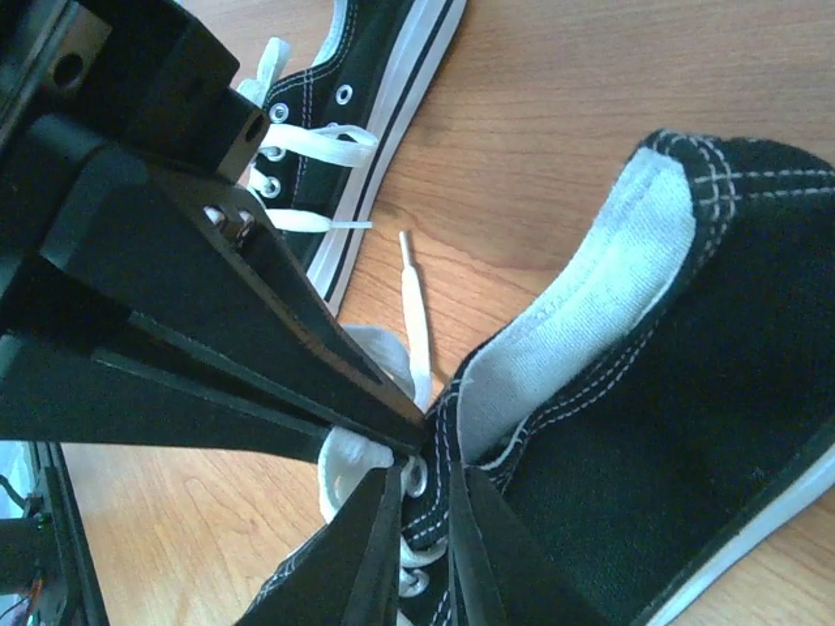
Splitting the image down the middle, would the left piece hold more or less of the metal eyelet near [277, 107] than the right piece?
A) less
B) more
B) more
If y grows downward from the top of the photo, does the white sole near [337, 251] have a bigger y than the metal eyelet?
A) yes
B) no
A) yes
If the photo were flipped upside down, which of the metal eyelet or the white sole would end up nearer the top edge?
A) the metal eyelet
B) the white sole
B) the white sole
